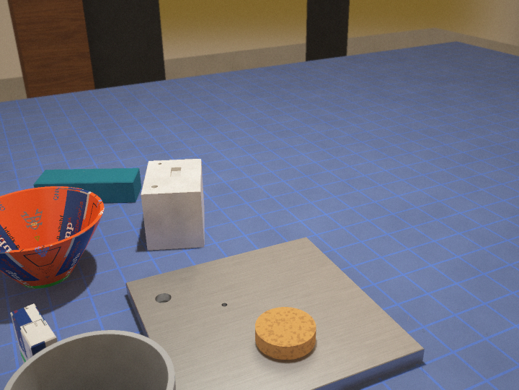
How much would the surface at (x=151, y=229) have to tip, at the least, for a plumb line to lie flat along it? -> 0°
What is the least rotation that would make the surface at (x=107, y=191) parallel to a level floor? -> 90°
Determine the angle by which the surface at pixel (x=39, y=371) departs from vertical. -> 2°
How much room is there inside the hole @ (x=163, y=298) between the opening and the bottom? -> 0.8 centimetres
